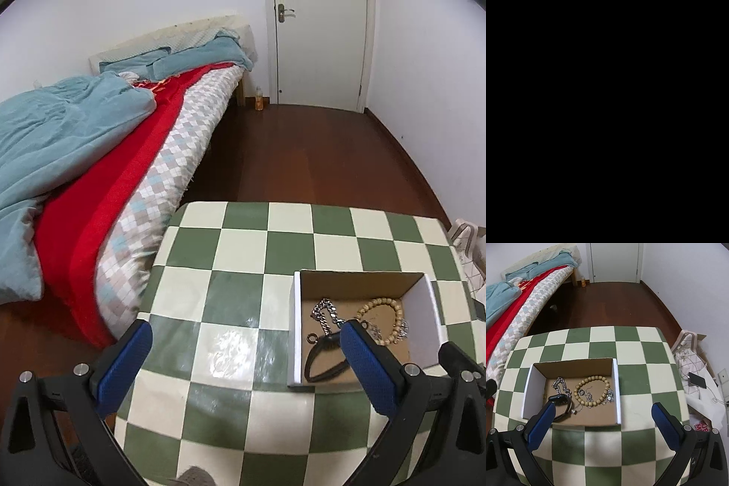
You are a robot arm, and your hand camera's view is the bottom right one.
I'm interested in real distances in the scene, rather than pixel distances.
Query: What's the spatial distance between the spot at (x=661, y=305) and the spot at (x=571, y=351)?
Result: about 140.2cm
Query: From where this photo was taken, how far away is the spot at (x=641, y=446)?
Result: about 18.6cm
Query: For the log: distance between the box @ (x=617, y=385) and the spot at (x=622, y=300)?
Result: about 140.9cm
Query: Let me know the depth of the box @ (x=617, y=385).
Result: about 18.7cm
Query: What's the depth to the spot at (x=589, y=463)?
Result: about 16.7cm
